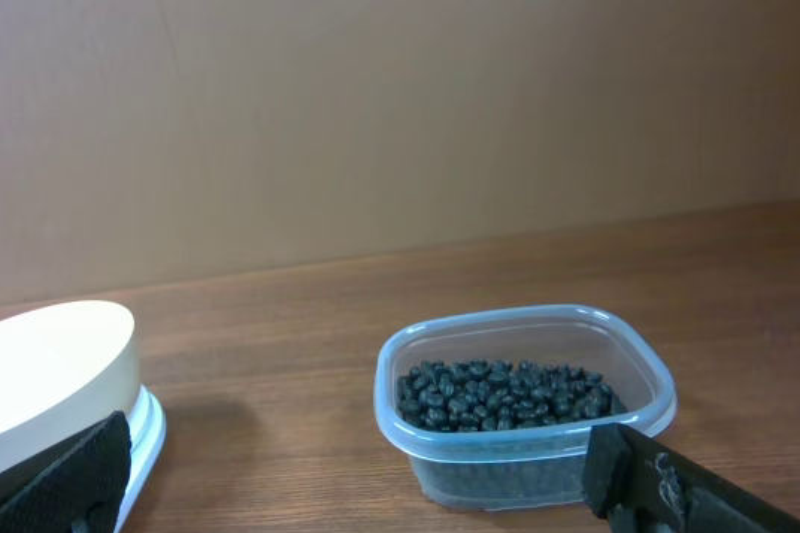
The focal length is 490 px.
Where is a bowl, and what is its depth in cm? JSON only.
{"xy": [487, 471], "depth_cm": 25.5}
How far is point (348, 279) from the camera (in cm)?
57.9
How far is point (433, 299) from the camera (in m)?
0.507
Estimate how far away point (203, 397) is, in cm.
41.9
